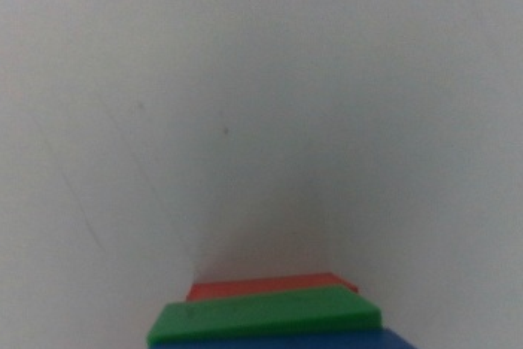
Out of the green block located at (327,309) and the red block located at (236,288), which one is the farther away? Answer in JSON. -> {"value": "red block"}
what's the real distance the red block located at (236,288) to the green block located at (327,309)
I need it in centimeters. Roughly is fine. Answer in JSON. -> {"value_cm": 5}
